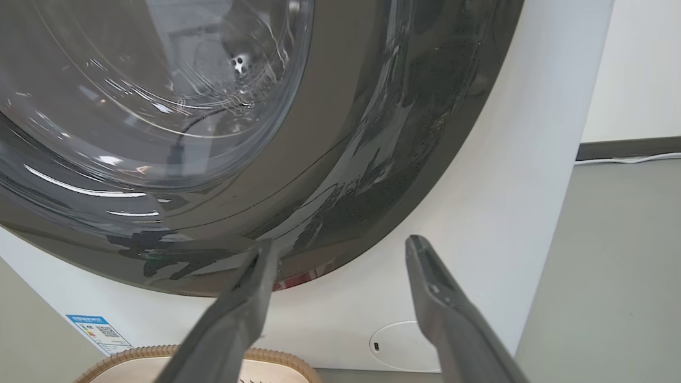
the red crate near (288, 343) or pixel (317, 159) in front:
Not in view
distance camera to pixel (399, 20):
17 cm
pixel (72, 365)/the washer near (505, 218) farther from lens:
Pixel (72, 365)
